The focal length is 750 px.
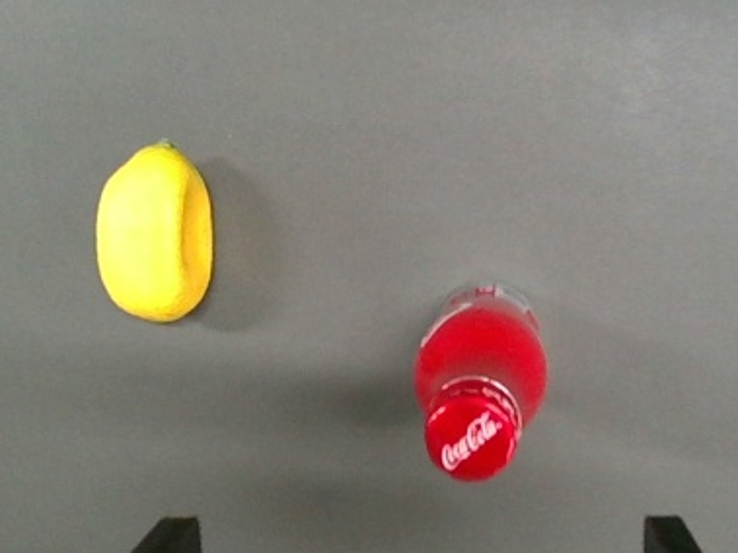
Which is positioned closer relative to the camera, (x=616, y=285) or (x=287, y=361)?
(x=616, y=285)

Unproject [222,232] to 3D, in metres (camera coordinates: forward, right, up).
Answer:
(0.403, -0.075, 0.023)

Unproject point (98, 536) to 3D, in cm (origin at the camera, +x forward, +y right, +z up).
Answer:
(43.2, -14.8, -14.3)

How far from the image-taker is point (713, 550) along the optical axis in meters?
0.378

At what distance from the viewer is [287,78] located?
15.36 inches

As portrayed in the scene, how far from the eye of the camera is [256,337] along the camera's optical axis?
1.332ft

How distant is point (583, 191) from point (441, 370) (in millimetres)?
171

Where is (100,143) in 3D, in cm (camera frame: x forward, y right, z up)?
(40.9, -13.9, 7.0)

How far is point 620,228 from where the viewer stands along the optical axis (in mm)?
370

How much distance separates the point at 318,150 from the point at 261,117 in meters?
0.034

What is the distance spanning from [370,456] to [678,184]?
0.214 m

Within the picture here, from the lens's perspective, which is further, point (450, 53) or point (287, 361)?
point (287, 361)

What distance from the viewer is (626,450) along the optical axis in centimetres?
38.1

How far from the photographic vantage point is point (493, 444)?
0.675 feet

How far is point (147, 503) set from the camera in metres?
0.425

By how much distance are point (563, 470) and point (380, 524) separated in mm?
103

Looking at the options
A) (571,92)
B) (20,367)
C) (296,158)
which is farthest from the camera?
(20,367)

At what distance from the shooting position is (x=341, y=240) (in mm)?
393

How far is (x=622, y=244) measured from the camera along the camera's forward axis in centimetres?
37.1

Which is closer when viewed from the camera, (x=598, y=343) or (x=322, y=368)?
(x=598, y=343)

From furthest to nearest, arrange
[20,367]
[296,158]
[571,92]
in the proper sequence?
1. [20,367]
2. [296,158]
3. [571,92]

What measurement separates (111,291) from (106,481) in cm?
12.3

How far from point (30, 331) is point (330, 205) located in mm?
178
